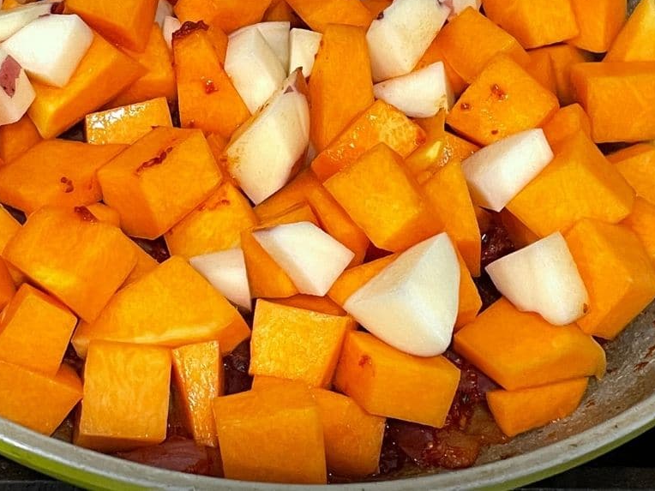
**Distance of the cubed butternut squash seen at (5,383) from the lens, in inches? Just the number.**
13.4

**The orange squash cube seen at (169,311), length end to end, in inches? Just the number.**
1.6

